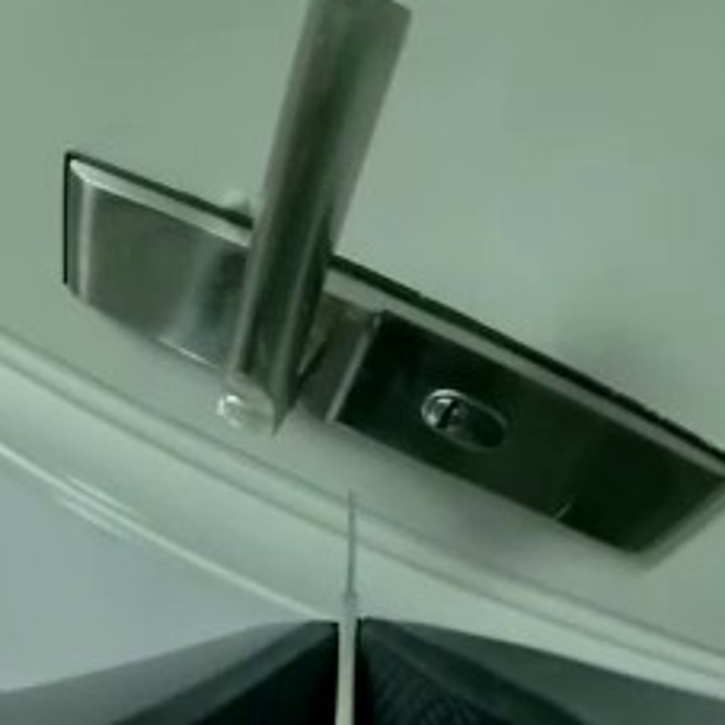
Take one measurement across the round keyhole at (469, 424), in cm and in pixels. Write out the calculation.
Actual size ≈ 3.9 cm
Opposite edges: (422, 401), (502, 441)
Apparent size = sqrt((502 - 422)^2 + (441 - 401)^2) = 89 px
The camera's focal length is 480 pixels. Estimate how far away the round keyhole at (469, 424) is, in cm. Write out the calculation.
Distance = focal length * actual size / apparent size = 480 * 3.9 / 89 = 21.0 cm
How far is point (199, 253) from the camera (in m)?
0.188
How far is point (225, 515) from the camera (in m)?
0.289
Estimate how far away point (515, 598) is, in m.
0.276
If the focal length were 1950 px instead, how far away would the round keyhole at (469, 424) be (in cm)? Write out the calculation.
Distance = focal length * actual size / apparent size = 1950 * 3.9 / 89 = 85.4 cm
